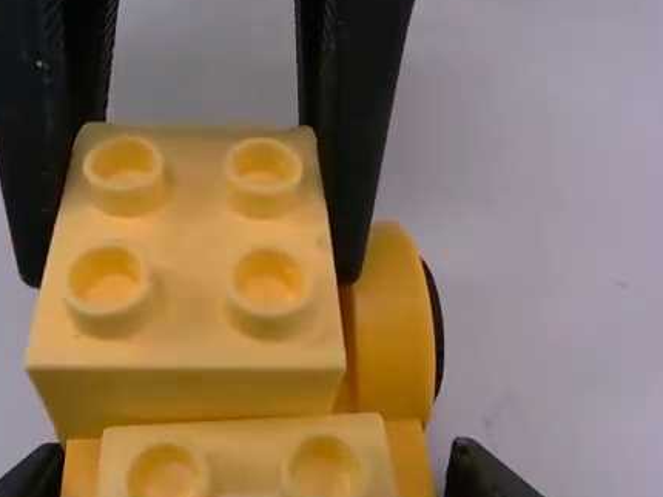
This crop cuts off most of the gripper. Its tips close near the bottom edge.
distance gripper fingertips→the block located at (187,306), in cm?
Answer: 4.2 cm
